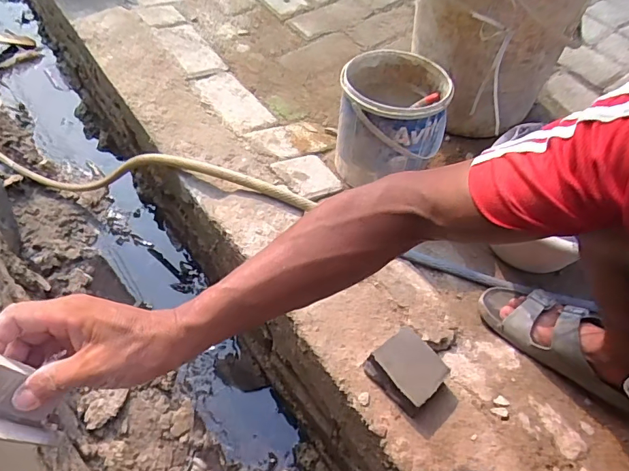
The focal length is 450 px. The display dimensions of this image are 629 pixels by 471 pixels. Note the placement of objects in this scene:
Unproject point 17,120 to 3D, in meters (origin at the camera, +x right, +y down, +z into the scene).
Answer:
(-0.861, -0.334, 1.297)

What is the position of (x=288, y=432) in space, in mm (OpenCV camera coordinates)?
(-52, 392, 891)

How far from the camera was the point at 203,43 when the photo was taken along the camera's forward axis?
100.6 cm

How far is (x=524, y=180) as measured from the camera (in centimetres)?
30.9

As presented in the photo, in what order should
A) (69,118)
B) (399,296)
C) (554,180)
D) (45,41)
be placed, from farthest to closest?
(45,41) → (69,118) → (399,296) → (554,180)

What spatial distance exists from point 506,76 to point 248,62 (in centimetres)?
55.0

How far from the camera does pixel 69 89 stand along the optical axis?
133.6cm

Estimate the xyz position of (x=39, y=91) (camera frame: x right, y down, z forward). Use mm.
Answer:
(-834, -437, 1360)

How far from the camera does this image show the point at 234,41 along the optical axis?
1.030 m

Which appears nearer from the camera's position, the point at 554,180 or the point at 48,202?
the point at 554,180

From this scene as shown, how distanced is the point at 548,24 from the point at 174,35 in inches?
29.61

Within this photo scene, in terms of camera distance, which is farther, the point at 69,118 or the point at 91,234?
the point at 69,118

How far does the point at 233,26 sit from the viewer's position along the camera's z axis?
1060 millimetres

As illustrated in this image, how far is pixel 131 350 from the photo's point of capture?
320mm

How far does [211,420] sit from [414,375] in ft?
1.661

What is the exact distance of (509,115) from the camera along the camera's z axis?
2.830 ft

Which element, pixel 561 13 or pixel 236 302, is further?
pixel 561 13

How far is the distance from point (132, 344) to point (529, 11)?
2.283 ft

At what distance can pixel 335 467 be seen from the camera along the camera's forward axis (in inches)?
30.00

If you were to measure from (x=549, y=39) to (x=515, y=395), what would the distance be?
55.2 centimetres

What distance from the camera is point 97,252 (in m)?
1.080

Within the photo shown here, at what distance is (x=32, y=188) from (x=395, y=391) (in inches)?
41.84

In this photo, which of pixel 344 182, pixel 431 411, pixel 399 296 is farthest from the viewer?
pixel 344 182
